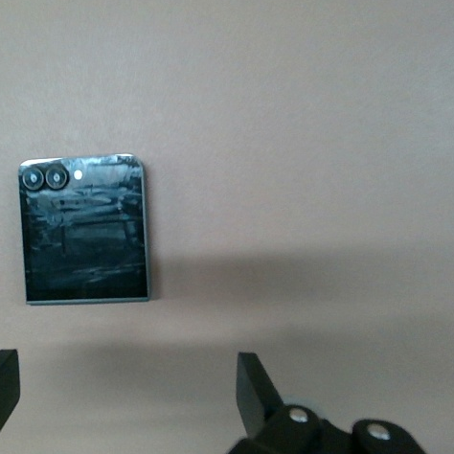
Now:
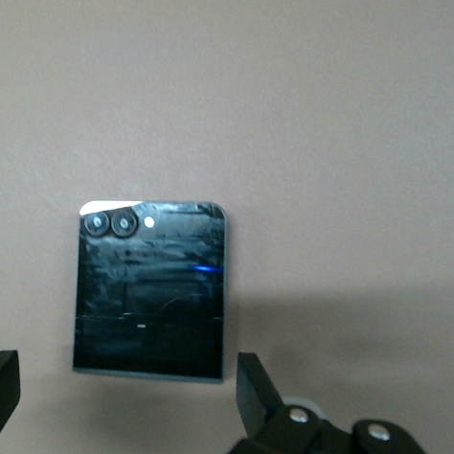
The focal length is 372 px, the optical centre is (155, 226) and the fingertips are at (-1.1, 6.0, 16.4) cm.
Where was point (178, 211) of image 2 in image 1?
[101, 163]
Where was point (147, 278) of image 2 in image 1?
[81, 222]
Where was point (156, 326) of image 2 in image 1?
[92, 260]
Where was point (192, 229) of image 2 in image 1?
[114, 178]
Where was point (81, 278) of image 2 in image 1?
[25, 226]
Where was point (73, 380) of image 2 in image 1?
[28, 313]
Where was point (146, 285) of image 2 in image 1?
[80, 228]
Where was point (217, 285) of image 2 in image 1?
[139, 222]
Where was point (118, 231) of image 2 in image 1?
[52, 184]
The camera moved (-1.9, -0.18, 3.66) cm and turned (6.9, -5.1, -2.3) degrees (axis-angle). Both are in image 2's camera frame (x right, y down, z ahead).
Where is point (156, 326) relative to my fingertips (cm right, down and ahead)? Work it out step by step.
Match in image 1: (92, 260)
Lens distortion: small
Without the rotation = (92, 260) rotated by (-6.9, 5.1, 2.3) degrees = (123, 303)
Parallax in x = 123 - 156 = -33 px
Pixels from centre = 123 - 155 = -32 px
Depth = (focal length * move right - pixels from centre * move ahead) / parallax = (372 * (-1.9) - (-32) * 3.66) / (-33) = (-706.8 - (-117.12)) / (-33) = -589.68 / (-33) = 17.9 cm
Right of the camera = (x - centre x) * depth / focal length = (156 - 155) * 17.9 / 372 = 0.0 cm
Down from the camera = (y - centre y) * depth / focal length = (326 - 226) * 17.9 / 372 = 4.8 cm
From the fingertips = (right, down, depth) - fingertips = (0.0, 4.8, 17.9) - (-1.1, 6.0, 16.4) = (1.1, -1.2, 1.5) cm
If I closed now, would that point be between the fingertips? no
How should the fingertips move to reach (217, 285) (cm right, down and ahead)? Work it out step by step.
Match in image 1: (139, 222)
Lens distortion: small
Without the rotation = (139, 222) rotated by (-6.9, 5.1, 2.3) degrees = (171, 267)
Parallax in x = 171 - 217 = -46 px
Pixels from centre = 171 - 155 = 16 px
Depth = (focal length * move right - pixels from centre * move ahead) / parallax = (372 * (-1.9) - 16 * 3.66) / (-46) = (-706.8 - 58.56) / (-46) = -765.36 / (-46) = 16.6 cm
Right of the camera = (x - centre x) * depth / focal length = (217 - 155) * 16.6 / 372 = 2.8 cm
Down from the camera = (y - centre y) * depth / focal length = (285 - 226) * 16.6 / 372 = 2.6 cm
From the fingertips = (right, down, depth) - fingertips = (2.8, 2.6, 16.6) - (-1.1, 6.0, 16.4) = (3.9, -3.4, 0.2) cm
If I closed now, would that point be between the fingertips? no
